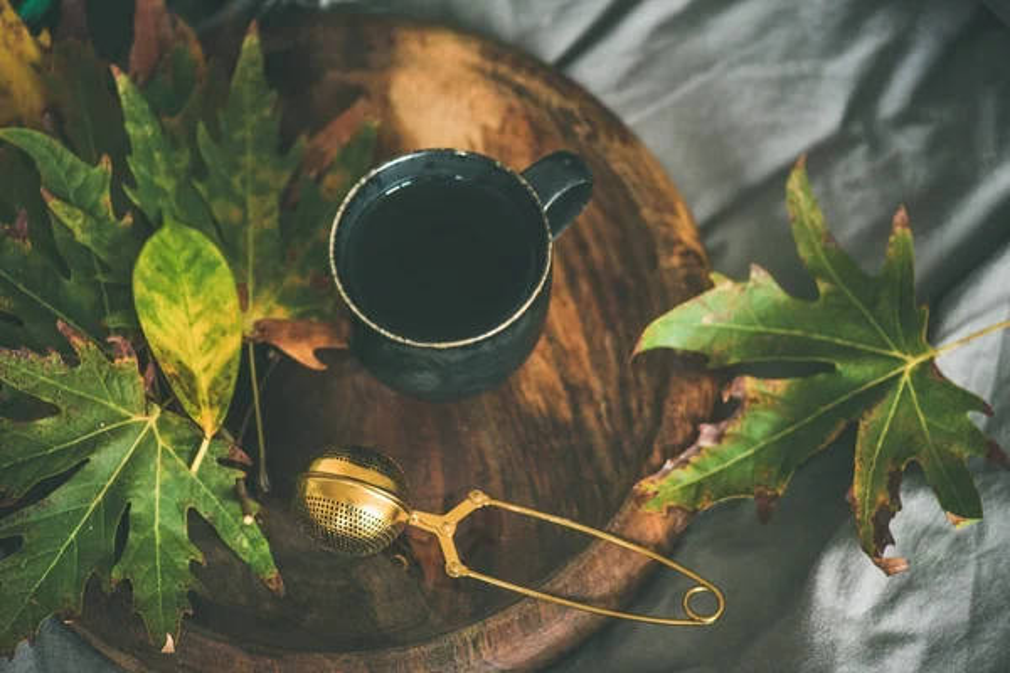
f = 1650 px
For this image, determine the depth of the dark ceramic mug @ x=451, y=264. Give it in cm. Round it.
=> 60 centimeters.
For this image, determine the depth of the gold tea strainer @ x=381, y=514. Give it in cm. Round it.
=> 59 centimeters.
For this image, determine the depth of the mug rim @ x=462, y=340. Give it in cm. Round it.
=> 57 centimeters.
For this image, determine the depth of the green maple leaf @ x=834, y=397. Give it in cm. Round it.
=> 61 centimeters.
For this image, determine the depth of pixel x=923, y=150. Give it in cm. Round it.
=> 70 centimeters.
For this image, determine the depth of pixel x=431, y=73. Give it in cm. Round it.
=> 69 centimeters.
